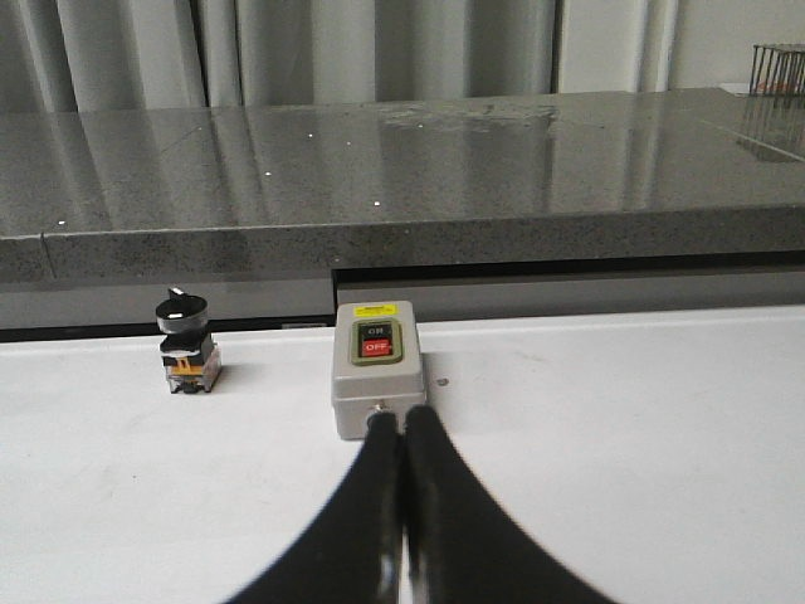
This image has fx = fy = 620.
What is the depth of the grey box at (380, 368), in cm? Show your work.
Actual size ≈ 5.7 cm
Opposite edges: (332, 373), (423, 364)
Size in pixels = √((423 - 332)² + (373 - 364)²) = 91 px
Distance = focal length · actual size / size in pixels = 620 · 5.7 / 91 = 38.8 cm
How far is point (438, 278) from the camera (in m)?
0.535
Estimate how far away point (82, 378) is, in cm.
47.7
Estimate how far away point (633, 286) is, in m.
0.535
